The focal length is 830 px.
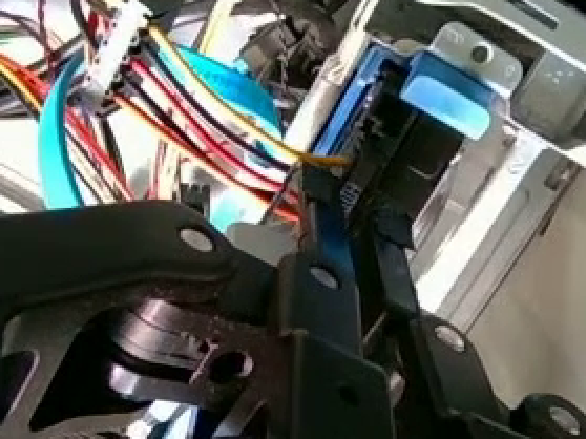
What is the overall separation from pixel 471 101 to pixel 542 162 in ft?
0.57

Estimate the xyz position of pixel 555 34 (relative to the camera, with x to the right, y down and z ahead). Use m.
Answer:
(0.045, -0.031, 0.145)

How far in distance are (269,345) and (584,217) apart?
0.19 metres

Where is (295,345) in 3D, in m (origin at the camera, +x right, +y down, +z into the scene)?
(0.000, 0.015, 0.101)

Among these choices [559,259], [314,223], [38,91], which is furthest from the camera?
[559,259]

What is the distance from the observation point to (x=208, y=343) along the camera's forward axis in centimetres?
10.7

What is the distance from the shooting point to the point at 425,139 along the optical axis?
0.17 meters

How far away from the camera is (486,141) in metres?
0.17

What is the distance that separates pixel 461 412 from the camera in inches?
4.24

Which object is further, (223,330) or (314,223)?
(314,223)

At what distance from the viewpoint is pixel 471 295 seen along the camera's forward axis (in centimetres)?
33.0

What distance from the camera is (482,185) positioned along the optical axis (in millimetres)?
167

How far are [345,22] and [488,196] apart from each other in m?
0.12

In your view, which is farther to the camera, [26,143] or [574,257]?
[26,143]

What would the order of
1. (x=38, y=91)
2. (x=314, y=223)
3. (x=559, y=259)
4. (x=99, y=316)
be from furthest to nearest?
1. (x=559, y=259)
2. (x=38, y=91)
3. (x=314, y=223)
4. (x=99, y=316)

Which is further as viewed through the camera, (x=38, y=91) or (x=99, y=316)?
(x=38, y=91)

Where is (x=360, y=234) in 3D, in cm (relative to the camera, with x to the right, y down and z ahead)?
(1.2, 0.3, 15.3)

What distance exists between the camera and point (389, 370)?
12.5cm

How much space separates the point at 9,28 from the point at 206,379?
237 millimetres

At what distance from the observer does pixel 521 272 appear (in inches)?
12.31

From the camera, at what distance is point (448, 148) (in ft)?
0.54

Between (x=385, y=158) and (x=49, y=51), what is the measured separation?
18.0 cm

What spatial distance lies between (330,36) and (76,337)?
0.19 m
